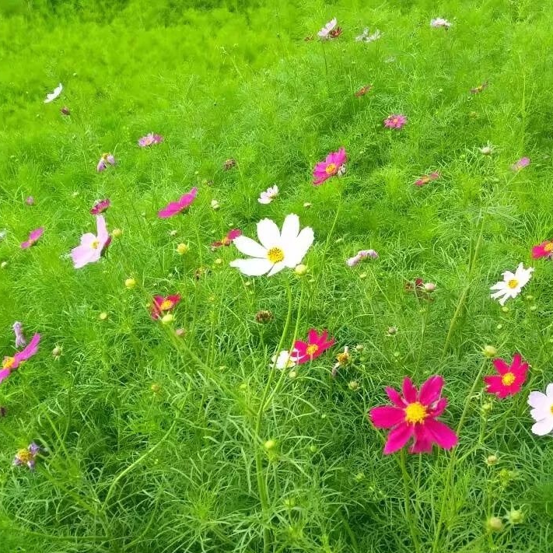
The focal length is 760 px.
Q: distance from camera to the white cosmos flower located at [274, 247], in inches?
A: 27.7 inches.
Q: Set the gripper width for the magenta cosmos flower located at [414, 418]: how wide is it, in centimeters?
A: 7.3 centimeters.
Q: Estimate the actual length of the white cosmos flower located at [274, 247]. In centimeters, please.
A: 8.1 centimeters.
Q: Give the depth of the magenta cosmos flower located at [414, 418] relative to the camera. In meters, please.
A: 0.624 meters.
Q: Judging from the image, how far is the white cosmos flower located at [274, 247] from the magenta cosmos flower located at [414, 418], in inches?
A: 8.2 inches.
